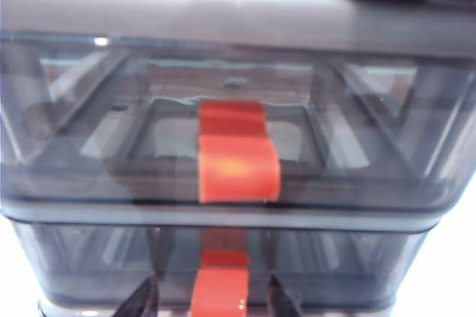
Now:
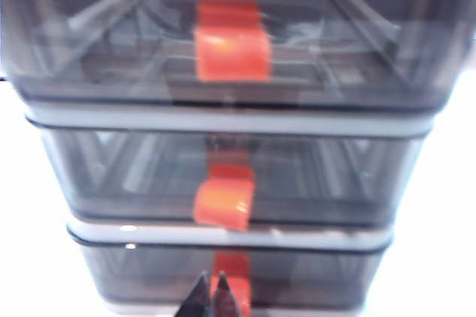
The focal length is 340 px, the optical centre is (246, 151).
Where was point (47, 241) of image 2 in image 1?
[25, 300]
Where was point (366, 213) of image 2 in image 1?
[367, 292]
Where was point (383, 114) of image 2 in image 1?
[390, 212]
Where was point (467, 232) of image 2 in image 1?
[458, 280]
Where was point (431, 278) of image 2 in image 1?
out of view
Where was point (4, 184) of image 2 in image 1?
out of view
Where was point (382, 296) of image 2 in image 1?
out of view
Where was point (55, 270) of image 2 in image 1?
out of view
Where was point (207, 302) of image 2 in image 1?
on the gripper
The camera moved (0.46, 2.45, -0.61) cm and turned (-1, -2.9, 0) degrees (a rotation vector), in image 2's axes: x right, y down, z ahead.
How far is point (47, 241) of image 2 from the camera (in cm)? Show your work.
Same point in image 1: (25, 300)
Lens distortion: small
With the camera's turn undone = (25, 300) rotated by (1, 2.9, 0) degrees = (50, 289)
Parallax in y = 289 − 241 = 48 px
Pixels from centre = 289 − 151 = 138 px
Depth = (focal length × move down − pixels from centre × move ahead) ÷ parallax = (340 × 2.45 − 138 × (-0.61)) ÷ 48 = (833 − (-84.18)) ÷ 48 = 917.18 ÷ 48 = 19.1 cm
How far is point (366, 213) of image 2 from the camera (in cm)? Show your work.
Same point in image 1: (367, 292)
Lens distortion: small
With the camera's turn undone = (367, 292) rotated by (1, 2.9, 0) degrees = (386, 288)
Parallax in y = 288 − 213 = 75 px
Pixels from centre = 288 − 151 = 137 px
Depth = (focal length × move down − pixels from centre × move ahead) ÷ parallax = (340 × 2.45 − 137 × (-0.61)) ÷ 75 = (833 − (-83.57)) ÷ 75 = 916.57 ÷ 75 = 12.2 cm
